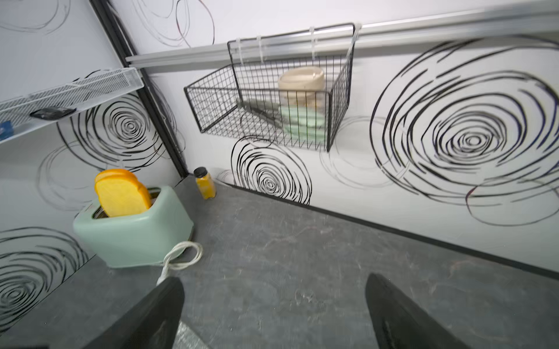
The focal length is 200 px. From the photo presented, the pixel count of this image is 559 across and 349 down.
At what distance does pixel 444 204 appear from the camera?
44.6 centimetres

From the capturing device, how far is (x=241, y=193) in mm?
700

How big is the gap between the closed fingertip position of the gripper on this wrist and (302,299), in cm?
38.4

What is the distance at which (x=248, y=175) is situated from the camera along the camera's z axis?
0.716 meters

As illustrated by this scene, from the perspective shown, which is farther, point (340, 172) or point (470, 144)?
point (340, 172)

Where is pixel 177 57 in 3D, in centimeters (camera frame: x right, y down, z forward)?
(-26.0, -29.1, 52.3)

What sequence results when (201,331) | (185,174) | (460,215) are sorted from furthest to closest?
(185,174) → (460,215) → (201,331)

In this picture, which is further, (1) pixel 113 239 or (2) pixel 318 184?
(2) pixel 318 184

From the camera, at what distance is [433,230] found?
0.488m

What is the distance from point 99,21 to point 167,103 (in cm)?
25.1

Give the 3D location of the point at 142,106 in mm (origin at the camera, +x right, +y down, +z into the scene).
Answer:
(-469, -223, 692)

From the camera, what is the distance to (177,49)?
52.1 cm

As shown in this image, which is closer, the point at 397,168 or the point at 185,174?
the point at 397,168

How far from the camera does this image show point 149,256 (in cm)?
49.9

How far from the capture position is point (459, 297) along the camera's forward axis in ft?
1.257

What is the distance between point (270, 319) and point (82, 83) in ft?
2.322

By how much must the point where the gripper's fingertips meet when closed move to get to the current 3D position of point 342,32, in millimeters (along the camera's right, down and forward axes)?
(113, -272, 231)

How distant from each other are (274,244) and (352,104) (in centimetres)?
37.4

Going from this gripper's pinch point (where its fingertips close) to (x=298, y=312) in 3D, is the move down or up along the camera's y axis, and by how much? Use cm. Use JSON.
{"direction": "down", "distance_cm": 21.5}

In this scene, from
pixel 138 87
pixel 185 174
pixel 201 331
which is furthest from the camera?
pixel 185 174

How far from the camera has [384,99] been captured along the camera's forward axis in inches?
15.33

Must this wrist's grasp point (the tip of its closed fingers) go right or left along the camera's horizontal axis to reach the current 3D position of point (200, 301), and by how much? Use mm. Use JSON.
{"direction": "left", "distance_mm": 170}

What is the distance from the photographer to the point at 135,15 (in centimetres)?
55.1

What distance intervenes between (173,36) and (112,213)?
1.486 feet

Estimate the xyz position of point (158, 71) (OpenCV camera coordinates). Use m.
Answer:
(-0.383, -0.317, 0.644)

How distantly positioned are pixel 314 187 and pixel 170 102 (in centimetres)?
57.2

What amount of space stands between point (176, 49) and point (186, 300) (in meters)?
0.591
